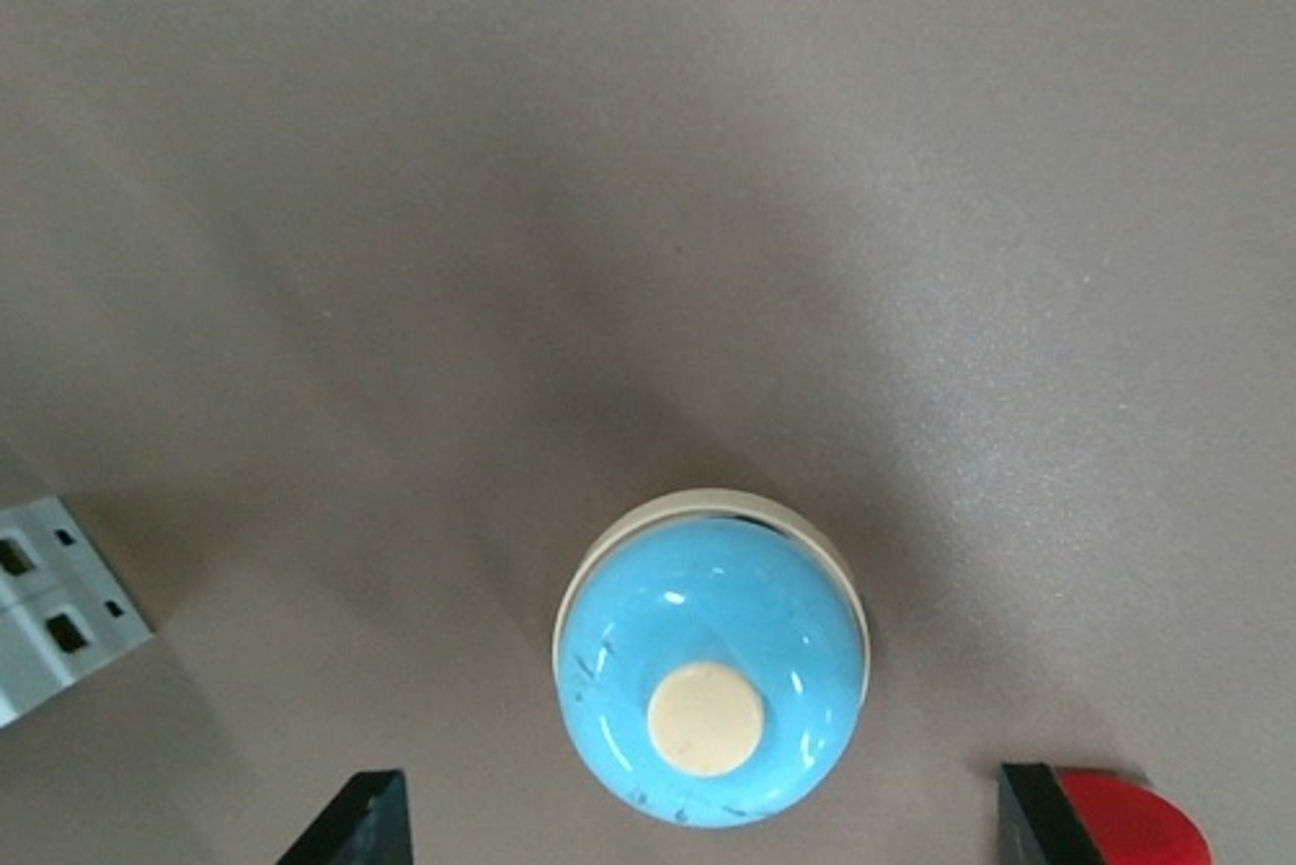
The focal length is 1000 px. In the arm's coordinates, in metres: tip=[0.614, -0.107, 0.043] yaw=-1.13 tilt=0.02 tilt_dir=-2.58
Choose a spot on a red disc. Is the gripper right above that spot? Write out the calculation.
Red disc: at (1144, 840)
Where the gripper would land: (705, 771)
Offset right in the picture ≈ 0.084 m
Offset up in the picture ≈ -0.026 m
Picture right, in the arm's axes = (cos(yaw), sin(yaw)) = (cos(-1.13), sin(-1.13)) = (0.427, -0.904)
Picture up, in the arm's axes = (-sin(yaw), cos(yaw)) = (0.904, 0.427)
Move = offset right × picture right + offset up × picture up = 0.084 × (0.427, -0.904) + (-0.026) × (0.904, 0.427) = (0.012, -0.087) m
Target = tip + move = (0.614, -0.107) + (0.012, -0.087) = (0.626, -0.194) m
Distance to move = √(0.012² + (-0.087)²) = 0.088 m
Lined up (within 0.02 m)? 0.088 ≥ 0.02, so no
